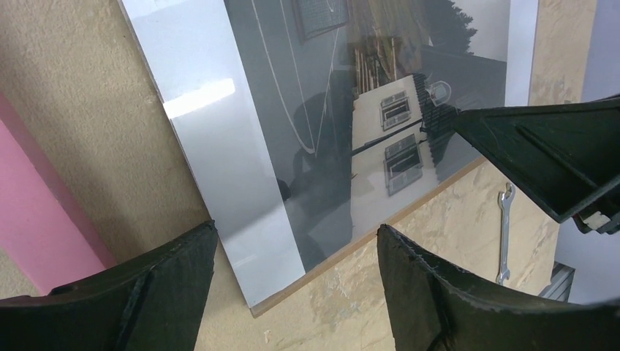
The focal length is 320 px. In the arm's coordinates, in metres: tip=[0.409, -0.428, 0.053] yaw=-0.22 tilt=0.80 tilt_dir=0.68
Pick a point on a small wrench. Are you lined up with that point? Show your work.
Small wrench: at (507, 195)
Spot straight below the gripper: (272, 212)
Error right in the picture ≈ 0.266 m
Error up in the picture ≈ -0.033 m, ignoring height (the point only appears above the landing spot because of the viewpoint)
Picture right, in the arm's axes = (cos(yaw), sin(yaw)) = (cos(-0.22), sin(-0.22)) = (0.976, -0.218)
Picture up, in the arm's axes = (-sin(yaw), cos(yaw)) = (0.218, 0.976)
Move = error right · picture right + error up · picture up = 0.266 · (0.976, -0.218) + (-0.033) · (0.218, 0.976) = (0.252, -0.090) m
Goal = tip + move = (0.409, -0.428) + (0.252, -0.090) = (0.661, -0.518) m
Distance to move = √(0.252² + (-0.090)²) = 0.268 m
Lined up (within 0.02 m)? 0.268 ≥ 0.02, so no
